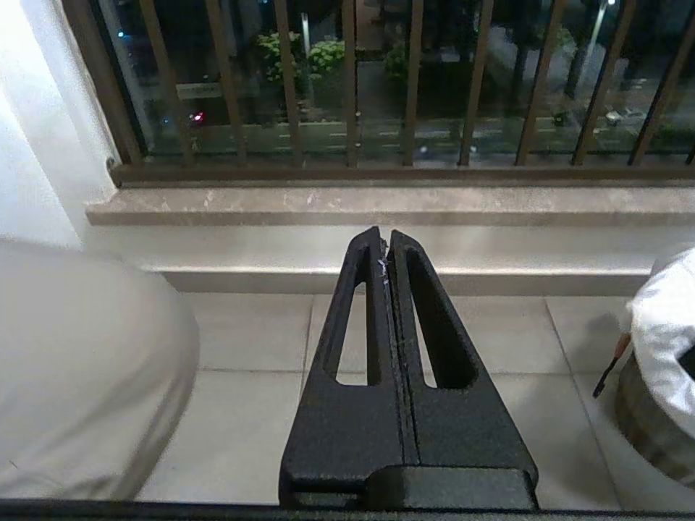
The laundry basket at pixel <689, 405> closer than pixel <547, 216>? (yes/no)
yes
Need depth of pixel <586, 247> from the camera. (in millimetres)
1130
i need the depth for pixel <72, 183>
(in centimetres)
107.1
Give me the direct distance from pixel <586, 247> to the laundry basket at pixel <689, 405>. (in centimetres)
55.1
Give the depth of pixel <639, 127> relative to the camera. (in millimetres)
1036
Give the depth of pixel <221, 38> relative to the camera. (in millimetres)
933
